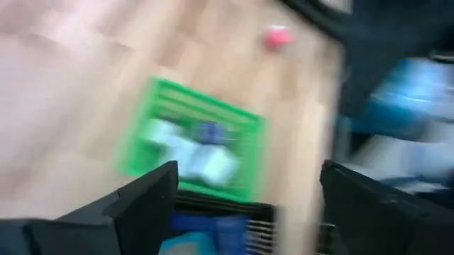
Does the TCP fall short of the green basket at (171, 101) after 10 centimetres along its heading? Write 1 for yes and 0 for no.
1
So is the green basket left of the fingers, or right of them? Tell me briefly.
Left, as far as I can tell.
